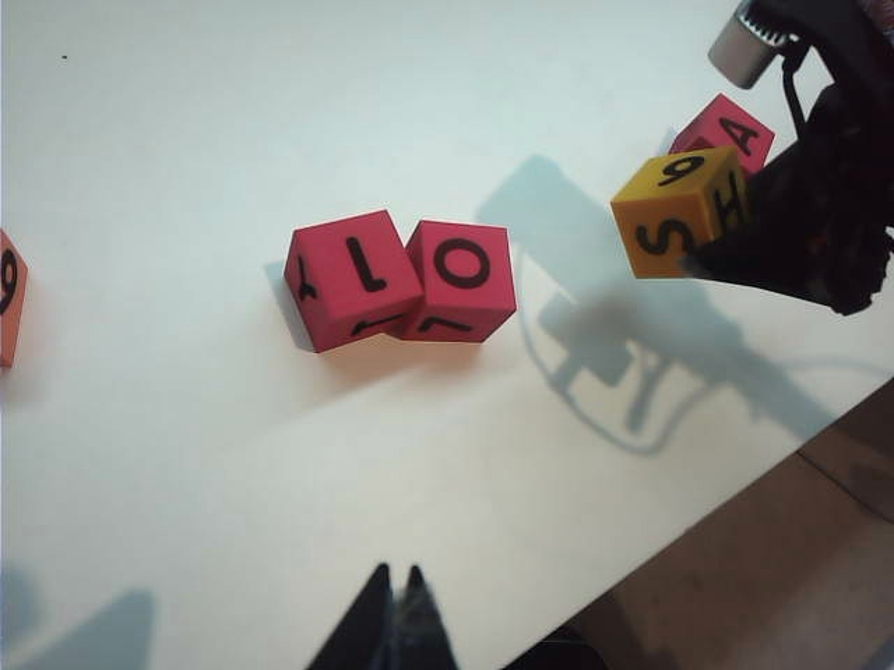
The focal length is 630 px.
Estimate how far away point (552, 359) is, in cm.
39.0
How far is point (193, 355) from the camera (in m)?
0.32
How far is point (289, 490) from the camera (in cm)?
31.4
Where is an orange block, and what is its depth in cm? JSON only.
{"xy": [685, 198], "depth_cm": 31.0}
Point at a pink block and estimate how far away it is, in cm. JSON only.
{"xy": [352, 279], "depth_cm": 30.2}
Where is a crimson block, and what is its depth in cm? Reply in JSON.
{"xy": [721, 124], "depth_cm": 44.1}
